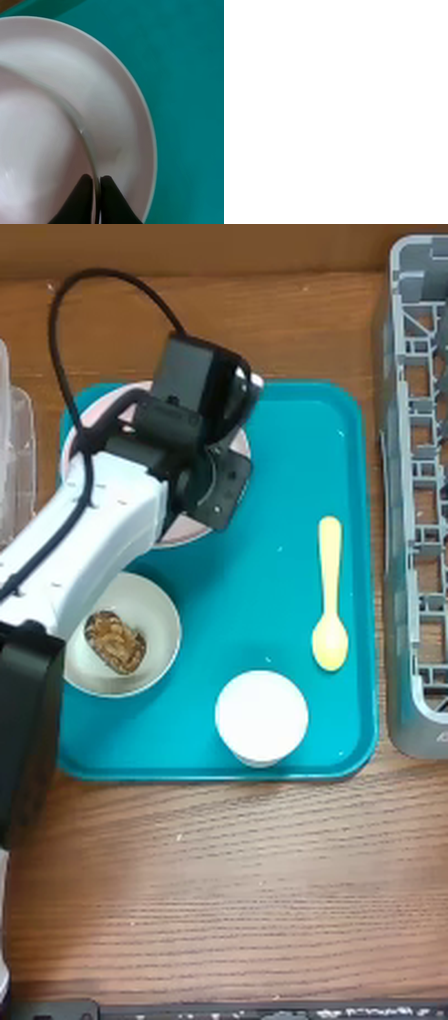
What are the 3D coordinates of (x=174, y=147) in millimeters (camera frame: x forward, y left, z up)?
(149, -45, -26)

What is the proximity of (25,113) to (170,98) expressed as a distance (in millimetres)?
101

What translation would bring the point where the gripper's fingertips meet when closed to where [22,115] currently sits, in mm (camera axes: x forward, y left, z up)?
(27, 48, 32)

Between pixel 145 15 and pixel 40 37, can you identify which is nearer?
pixel 40 37

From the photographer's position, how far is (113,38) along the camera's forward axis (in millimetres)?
156

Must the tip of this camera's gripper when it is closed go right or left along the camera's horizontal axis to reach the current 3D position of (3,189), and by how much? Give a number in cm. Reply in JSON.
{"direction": "left", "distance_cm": 5.9}

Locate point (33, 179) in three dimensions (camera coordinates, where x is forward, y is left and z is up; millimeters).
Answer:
(120, 48, -42)

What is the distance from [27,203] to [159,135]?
10.0 cm

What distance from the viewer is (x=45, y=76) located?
13.8 cm

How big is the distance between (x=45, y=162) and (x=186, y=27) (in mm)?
138

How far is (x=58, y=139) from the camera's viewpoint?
0.394 feet

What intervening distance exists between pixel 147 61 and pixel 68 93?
0.210 feet

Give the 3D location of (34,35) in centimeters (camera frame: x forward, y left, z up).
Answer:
(13.6, 5.4, 5.3)

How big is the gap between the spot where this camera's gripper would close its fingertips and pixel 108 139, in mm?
44

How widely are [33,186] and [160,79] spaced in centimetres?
11.3

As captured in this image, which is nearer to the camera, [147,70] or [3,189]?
[3,189]

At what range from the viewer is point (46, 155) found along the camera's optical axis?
0.394 feet

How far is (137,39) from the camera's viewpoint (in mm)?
156

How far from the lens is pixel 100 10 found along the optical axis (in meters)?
0.158

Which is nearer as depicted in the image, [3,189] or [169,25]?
[3,189]

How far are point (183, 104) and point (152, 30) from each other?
6.0 cm

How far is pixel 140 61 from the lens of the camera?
15.5cm

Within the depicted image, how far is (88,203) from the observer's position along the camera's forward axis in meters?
0.070

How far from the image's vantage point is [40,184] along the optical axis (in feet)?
0.395

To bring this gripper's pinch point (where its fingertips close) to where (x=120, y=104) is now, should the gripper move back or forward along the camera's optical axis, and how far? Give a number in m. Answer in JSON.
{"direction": "forward", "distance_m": 0.044}
